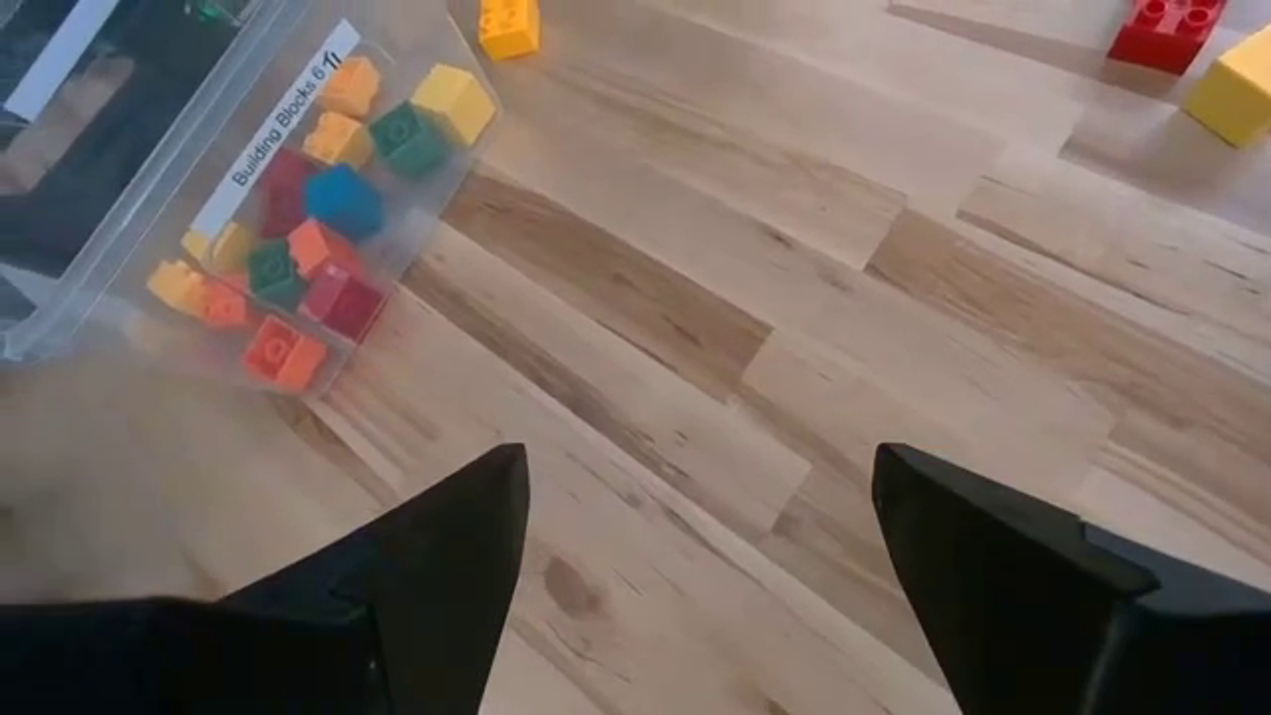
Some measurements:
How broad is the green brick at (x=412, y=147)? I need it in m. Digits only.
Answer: 0.033
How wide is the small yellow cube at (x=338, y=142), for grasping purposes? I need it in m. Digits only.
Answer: 0.027
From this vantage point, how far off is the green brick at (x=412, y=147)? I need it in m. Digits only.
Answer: 0.348
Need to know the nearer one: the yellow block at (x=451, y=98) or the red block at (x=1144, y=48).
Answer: red block
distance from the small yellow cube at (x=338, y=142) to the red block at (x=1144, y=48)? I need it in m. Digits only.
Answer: 0.376
